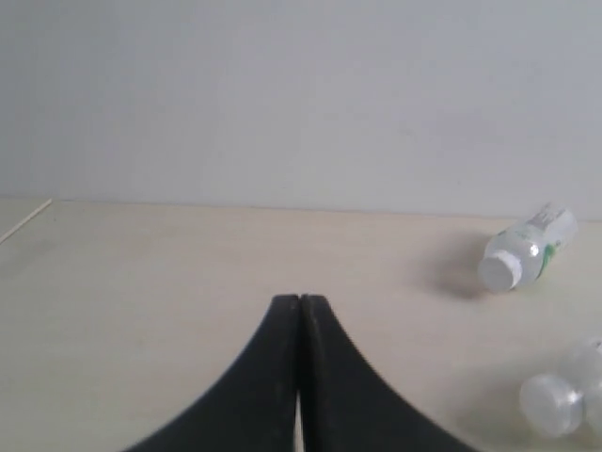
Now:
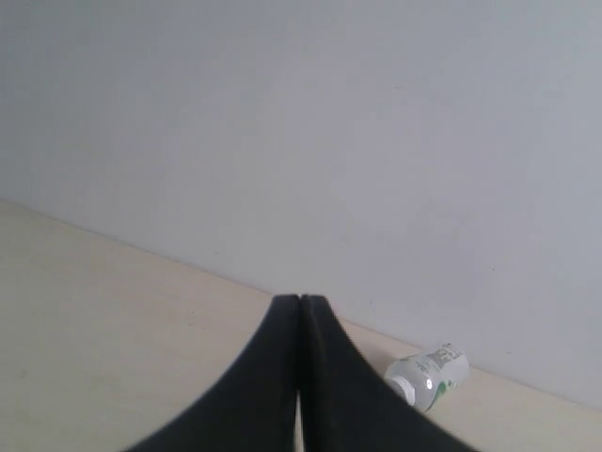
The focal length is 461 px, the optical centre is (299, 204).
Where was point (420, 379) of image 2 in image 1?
[524, 248]
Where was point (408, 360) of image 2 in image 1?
[506, 232]
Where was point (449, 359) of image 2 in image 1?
[551, 219]
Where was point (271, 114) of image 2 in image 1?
[286, 27]
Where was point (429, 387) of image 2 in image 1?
[535, 254]
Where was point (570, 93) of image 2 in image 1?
out of view
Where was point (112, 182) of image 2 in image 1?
[161, 151]
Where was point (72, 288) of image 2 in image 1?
[160, 258]
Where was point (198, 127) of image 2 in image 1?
[219, 69]
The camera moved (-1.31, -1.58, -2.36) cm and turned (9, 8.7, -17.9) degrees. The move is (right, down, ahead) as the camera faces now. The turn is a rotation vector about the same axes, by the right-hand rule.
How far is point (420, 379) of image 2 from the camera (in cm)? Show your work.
Match in image 1: (524, 248)
Lens distortion: small
With the camera's turn undone = (524, 248) rotated by (-9, -8.7, 17.9) degrees = (416, 373)
Shift in y = 373 - 379 = -6 px, too small to triangulate
Depth: about 53.7 cm
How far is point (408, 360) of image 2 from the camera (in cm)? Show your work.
Match in image 1: (506, 232)
Lens distortion: small
With the camera's turn undone = (506, 232) rotated by (-9, -8.7, 17.9) degrees = (404, 353)
Shift in y = 353 - 360 = -7 px, too small to triangulate
Depth: about 56.2 cm
